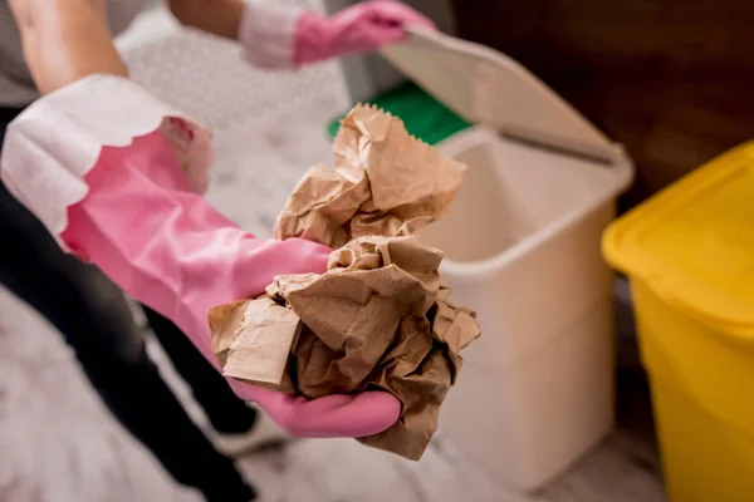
Report the depth value at the pink rubber glove at [200, 270]. Report lengths in inches.
Answer:
29.2 inches.
Measure the crumpled brown paper at [361, 286] to the pink rubber glove at [200, 270], straight line. Report lengths in inches.
Answer:
5.0 inches.
Which one is closer to the lens, the open bin lid at [495, 93] or the crumpled brown paper at [361, 286], in this image?
Answer:
The crumpled brown paper.
